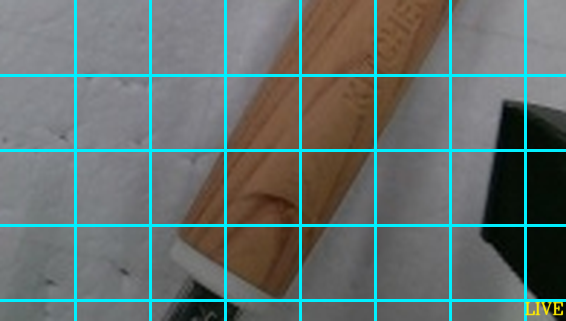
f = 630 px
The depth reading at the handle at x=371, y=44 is 10.2 cm.
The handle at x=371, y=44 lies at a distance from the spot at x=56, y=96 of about 6.0 cm.
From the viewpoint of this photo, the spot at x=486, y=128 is 12.6 cm away.
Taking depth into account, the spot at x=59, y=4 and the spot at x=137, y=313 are 6.2 cm apart.
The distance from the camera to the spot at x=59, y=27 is 11.7 cm.
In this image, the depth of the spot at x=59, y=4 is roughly 11.7 cm.
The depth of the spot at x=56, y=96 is 11.7 cm.
